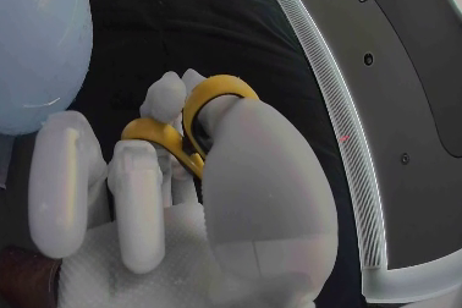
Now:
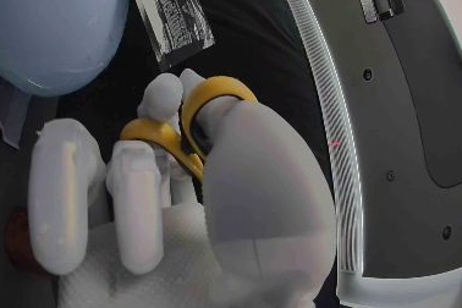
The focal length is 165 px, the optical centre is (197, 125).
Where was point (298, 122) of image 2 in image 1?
[304, 123]
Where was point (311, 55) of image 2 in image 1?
[308, 52]
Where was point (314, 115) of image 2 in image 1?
[319, 112]
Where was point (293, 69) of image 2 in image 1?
[293, 69]
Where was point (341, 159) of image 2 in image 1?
[352, 152]
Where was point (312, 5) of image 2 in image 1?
[303, 2]
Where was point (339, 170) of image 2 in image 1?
[351, 164]
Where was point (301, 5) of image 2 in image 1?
[292, 4]
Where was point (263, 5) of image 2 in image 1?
[255, 11]
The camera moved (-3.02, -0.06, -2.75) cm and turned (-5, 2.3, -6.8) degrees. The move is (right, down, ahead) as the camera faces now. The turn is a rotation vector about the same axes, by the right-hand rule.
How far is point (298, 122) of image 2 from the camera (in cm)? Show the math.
In image 1: (304, 123)
Lens distortion: too large to triangulate
Depth by eye ≈ 106.3 cm
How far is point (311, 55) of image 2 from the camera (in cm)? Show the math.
In image 1: (308, 52)
Lens distortion: too large to triangulate
Depth by eye ≈ 130.9 cm
